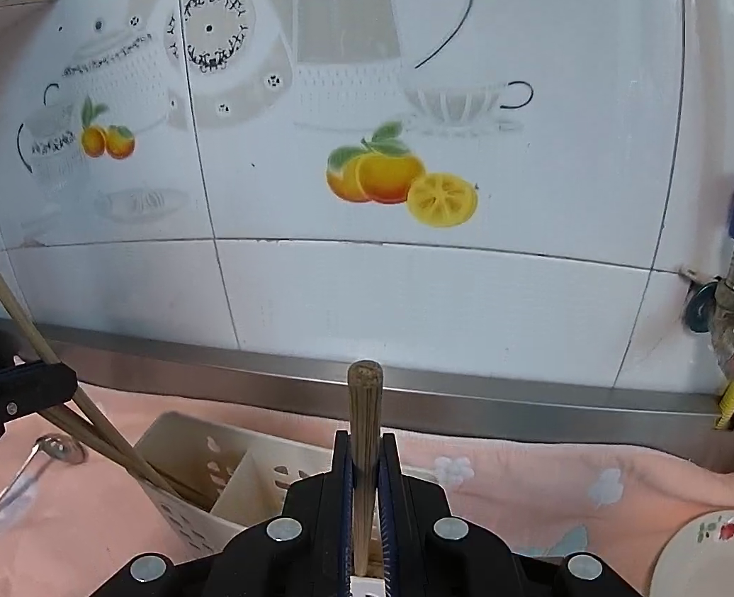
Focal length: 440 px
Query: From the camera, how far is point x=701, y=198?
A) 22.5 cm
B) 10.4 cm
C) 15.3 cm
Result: A) 22.5 cm
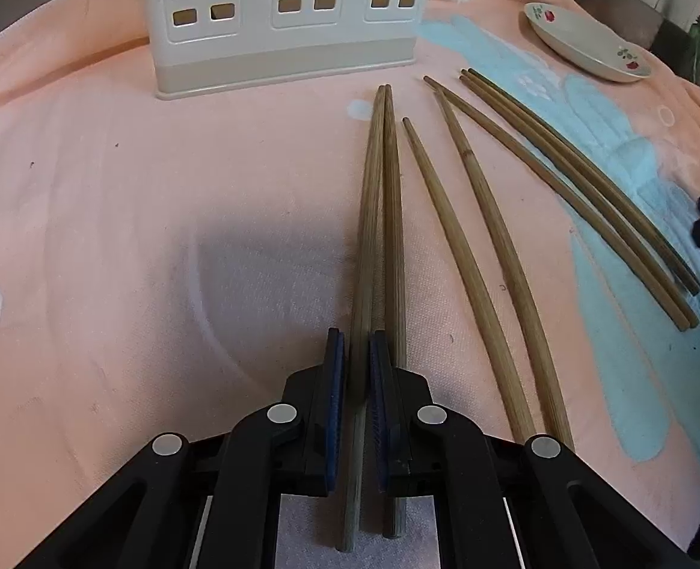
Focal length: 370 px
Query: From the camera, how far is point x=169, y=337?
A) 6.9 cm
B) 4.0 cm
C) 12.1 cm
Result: C) 12.1 cm
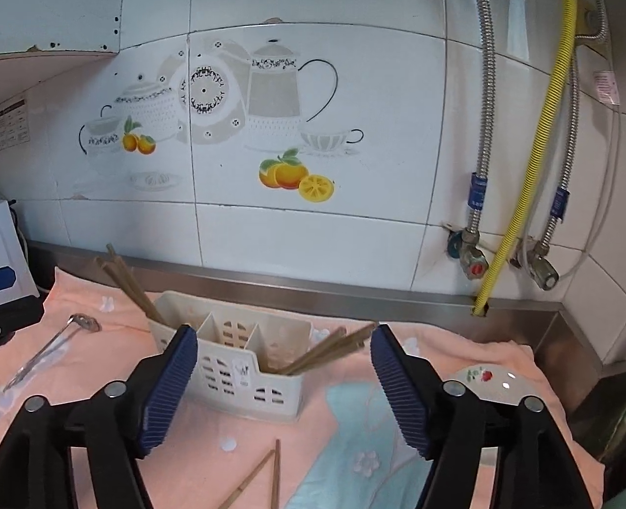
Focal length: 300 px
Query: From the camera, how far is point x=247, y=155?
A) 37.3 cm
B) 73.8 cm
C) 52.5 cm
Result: A) 37.3 cm
